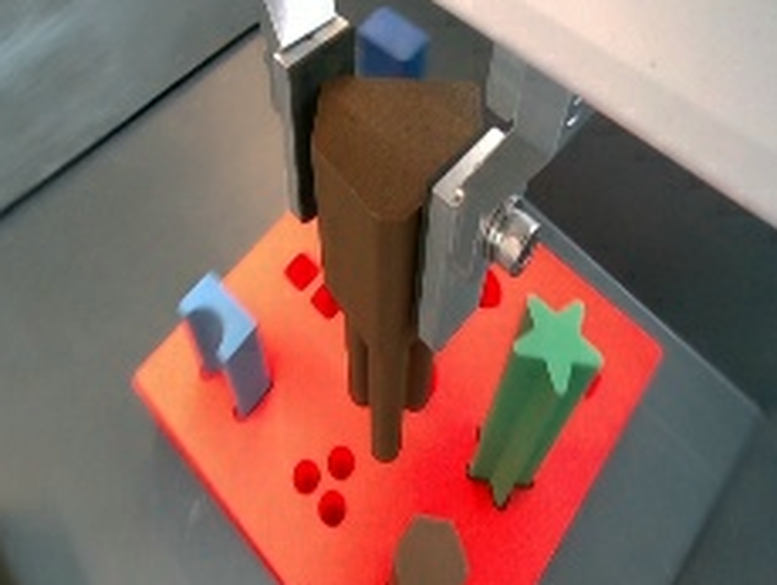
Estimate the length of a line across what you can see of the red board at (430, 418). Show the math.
Actual size ≈ 23.3 cm
Edges: (277, 578), (572, 272)
Size in pixels = √((572 − 277)² + (578 − 272)²) = 425 px
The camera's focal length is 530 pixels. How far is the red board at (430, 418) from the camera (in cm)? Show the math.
Distance = focal length × actual size ÷ size in pixels = 530 × 23.3 ÷ 425 = 29.1 cm
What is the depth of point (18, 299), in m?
0.399
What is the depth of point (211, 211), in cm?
43.1
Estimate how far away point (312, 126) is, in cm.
13.9
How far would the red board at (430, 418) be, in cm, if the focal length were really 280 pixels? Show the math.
Distance = focal length × actual size ÷ size in pixels = 280 × 23.3 ÷ 425 = 15.4 cm
